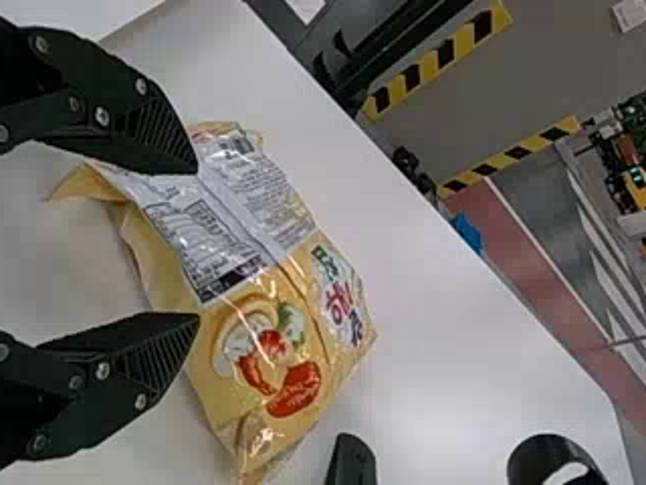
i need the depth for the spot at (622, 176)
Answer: 7.09 meters
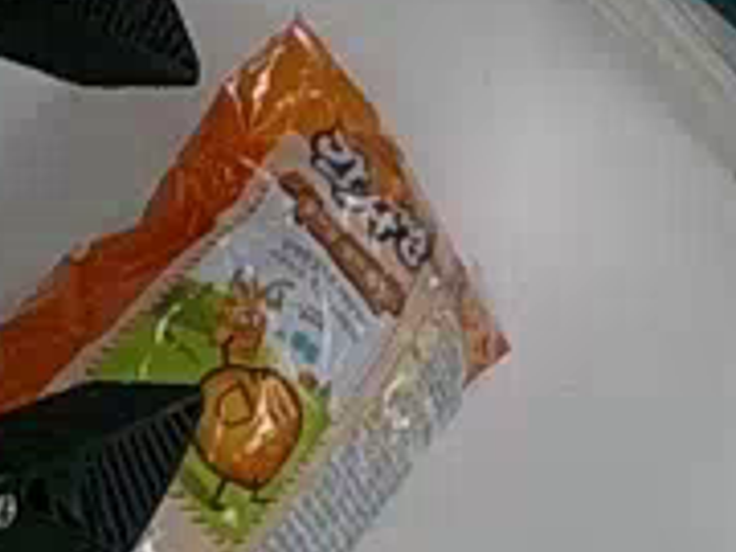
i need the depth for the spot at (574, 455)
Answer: 0.44 meters
